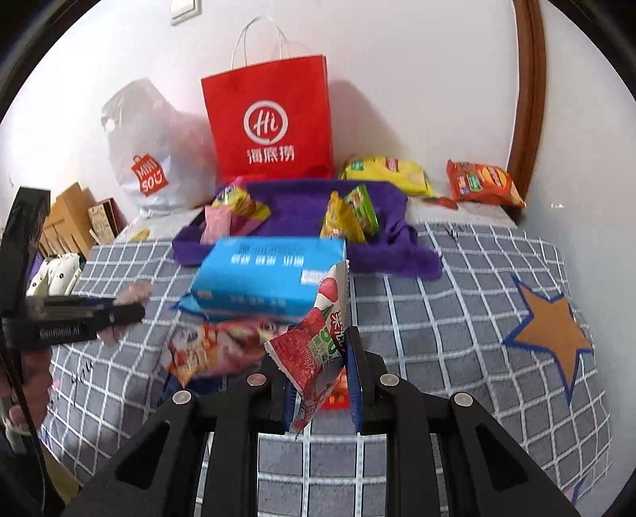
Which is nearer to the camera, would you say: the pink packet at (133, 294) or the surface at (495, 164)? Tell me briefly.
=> Should be the pink packet at (133, 294).
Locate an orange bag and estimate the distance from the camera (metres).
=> (481, 183), 0.424 metres
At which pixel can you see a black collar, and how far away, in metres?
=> No black collar in view, so I can't say.
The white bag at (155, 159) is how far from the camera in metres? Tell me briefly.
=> Estimated at 0.372 metres.
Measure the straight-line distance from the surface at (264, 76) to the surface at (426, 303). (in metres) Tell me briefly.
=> It's about 0.426 metres.
